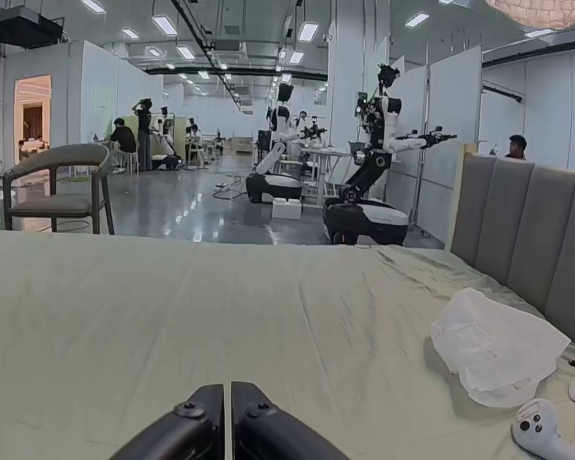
the surface at [415, 118] distance from lens	3.5 m
the surface at [196, 386] camera range	0.4 m
the surface at [338, 82] depth value	5.8 m
closest between the surface at [461, 99] and the surface at [295, 209]	The surface at [461, 99]
